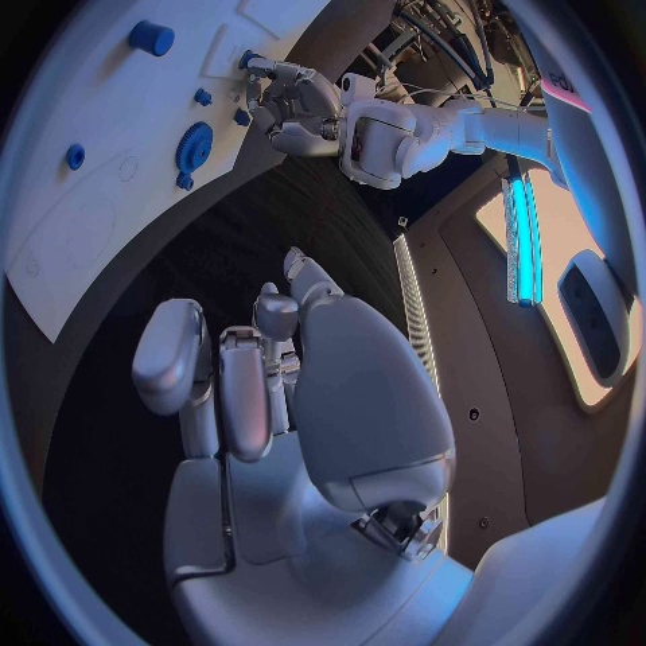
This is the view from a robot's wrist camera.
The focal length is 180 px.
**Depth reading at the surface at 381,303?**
about 162 cm

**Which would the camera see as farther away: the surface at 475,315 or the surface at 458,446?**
the surface at 475,315

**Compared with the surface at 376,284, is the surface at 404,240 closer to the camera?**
no

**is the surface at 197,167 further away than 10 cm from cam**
yes

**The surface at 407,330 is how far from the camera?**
about 181 cm

